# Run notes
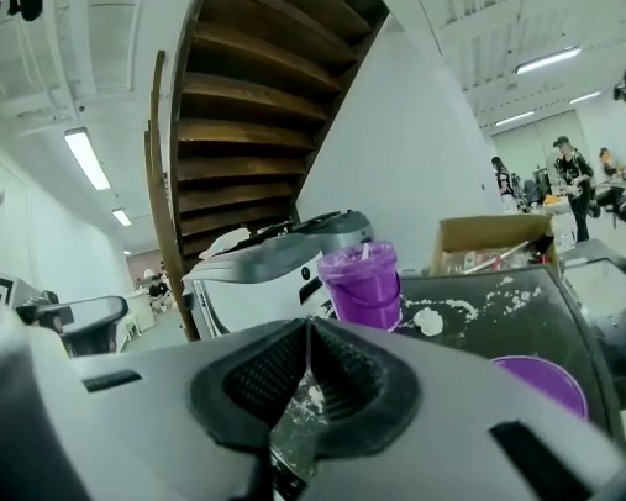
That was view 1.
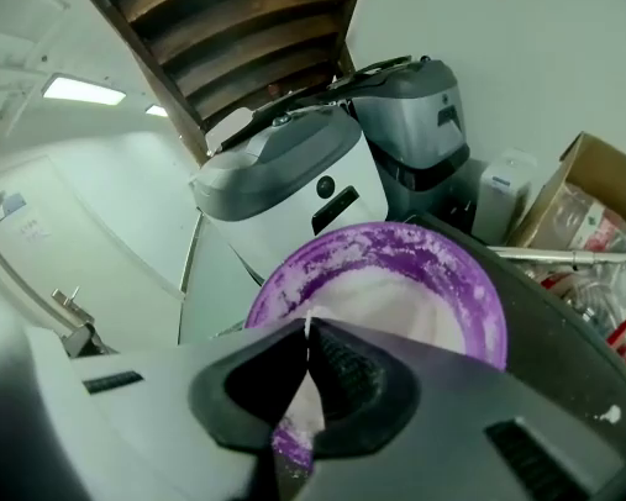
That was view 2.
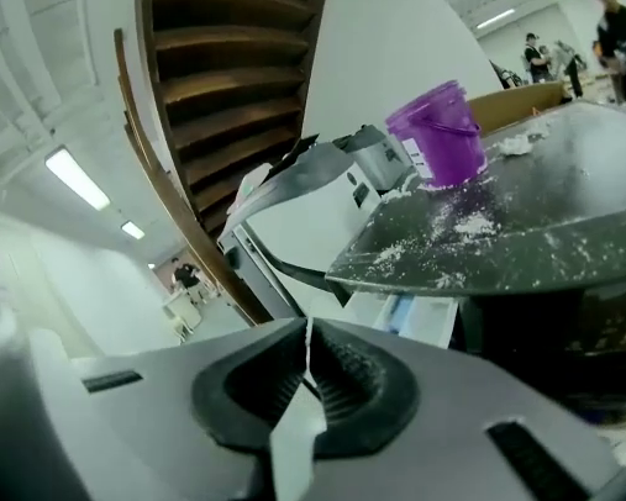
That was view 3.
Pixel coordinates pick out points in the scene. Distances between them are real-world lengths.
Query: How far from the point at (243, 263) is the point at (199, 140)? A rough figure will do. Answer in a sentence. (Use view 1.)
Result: Measured point to point, the point at (199, 140) and the point at (243, 263) are 85cm apart.
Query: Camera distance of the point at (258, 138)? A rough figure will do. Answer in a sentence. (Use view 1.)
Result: Measured from the camera, the point at (258, 138) is 114cm away.
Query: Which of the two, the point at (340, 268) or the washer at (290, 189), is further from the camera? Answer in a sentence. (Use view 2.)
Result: Between the washer at (290, 189) and the point at (340, 268), the one that lies farther from the camera is the washer at (290, 189).
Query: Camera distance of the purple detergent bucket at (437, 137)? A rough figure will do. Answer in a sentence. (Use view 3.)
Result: The scene depth at the purple detergent bucket at (437, 137) is 24cm.
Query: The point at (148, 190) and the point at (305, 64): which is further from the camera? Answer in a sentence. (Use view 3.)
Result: Of the point at (148, 190) and the point at (305, 64), the camera is farther from the point at (148, 190).
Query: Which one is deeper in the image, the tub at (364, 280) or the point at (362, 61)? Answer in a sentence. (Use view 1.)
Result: Between the point at (362, 61) and the tub at (364, 280), the greater distance from the camera belongs to the point at (362, 61).
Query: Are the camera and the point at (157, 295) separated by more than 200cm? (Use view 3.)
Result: yes
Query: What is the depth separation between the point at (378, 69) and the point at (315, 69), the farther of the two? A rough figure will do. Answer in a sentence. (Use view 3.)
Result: The range offset of the point at (315, 69) beyond the point at (378, 69) is 21cm.
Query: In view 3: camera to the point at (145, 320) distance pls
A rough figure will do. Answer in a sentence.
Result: Seen from the camera, the point at (145, 320) lies at a depth of 231cm.
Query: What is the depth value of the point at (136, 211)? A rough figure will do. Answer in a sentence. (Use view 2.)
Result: Measured from the camera, the point at (136, 211) is 184cm away.
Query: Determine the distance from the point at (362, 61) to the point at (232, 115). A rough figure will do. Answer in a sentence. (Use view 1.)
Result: The real-world distance between the point at (362, 61) and the point at (232, 115) is approximately 111cm.
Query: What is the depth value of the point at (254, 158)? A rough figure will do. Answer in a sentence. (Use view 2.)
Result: Looking through the camera, the point at (254, 158) is about 33cm away.
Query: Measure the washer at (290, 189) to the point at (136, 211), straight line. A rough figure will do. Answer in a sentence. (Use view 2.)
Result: The distance of the washer at (290, 189) from the point at (136, 211) is about 273cm.
